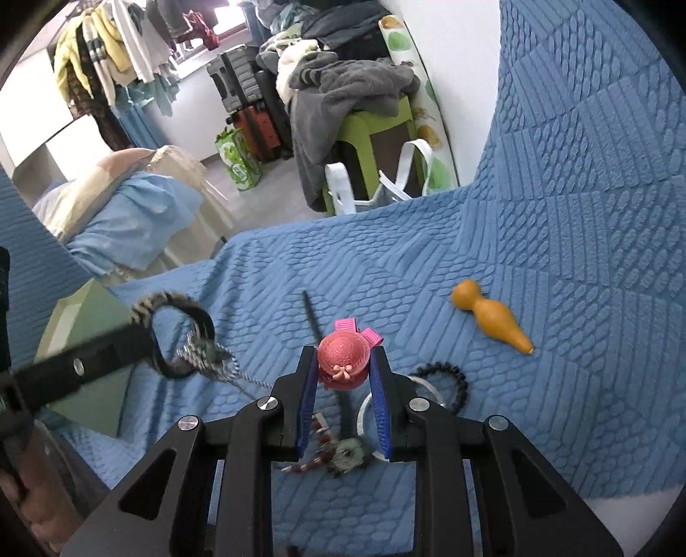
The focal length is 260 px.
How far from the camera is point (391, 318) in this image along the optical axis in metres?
0.228

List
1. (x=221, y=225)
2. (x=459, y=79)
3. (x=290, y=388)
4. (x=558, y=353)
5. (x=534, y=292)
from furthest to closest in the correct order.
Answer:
(x=221, y=225) → (x=459, y=79) → (x=534, y=292) → (x=558, y=353) → (x=290, y=388)

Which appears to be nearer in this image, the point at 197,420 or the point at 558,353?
the point at 197,420

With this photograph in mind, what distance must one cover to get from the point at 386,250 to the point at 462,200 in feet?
0.368

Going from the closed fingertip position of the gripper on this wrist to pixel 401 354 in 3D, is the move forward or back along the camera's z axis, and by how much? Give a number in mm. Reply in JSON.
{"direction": "forward", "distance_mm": 77}

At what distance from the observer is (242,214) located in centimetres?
124.0

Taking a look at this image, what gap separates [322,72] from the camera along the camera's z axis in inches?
19.30

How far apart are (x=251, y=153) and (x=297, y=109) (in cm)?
92.1

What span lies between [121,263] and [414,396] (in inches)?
26.90

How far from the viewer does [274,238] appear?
0.328 meters

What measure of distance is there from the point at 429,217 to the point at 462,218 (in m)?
0.043

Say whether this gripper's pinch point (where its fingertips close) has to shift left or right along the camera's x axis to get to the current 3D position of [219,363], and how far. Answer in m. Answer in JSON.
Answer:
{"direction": "left", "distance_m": 0.066}

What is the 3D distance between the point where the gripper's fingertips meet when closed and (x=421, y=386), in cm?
9.1

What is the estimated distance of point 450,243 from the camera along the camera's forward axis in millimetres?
265

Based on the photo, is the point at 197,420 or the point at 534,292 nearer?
the point at 197,420

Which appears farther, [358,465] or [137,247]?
[137,247]

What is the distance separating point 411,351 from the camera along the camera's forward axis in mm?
206

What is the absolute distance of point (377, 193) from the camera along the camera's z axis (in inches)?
23.19

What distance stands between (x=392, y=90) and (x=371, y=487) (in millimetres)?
656

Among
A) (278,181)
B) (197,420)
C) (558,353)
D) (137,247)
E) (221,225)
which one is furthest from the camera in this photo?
(278,181)

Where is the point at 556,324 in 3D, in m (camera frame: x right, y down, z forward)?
(0.164, 0.029, 0.149)

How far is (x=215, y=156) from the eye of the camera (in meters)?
2.054

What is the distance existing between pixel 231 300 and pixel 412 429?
25.2 centimetres

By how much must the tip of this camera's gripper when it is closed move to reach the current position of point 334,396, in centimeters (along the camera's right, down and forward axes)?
(-0.6, 5.1, 6.7)

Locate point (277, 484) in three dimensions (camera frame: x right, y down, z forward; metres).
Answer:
(-0.049, 0.154, 0.157)

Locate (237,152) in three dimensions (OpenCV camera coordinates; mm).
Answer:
(-553, -716, 1206)

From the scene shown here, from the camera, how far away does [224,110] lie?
1.666 m
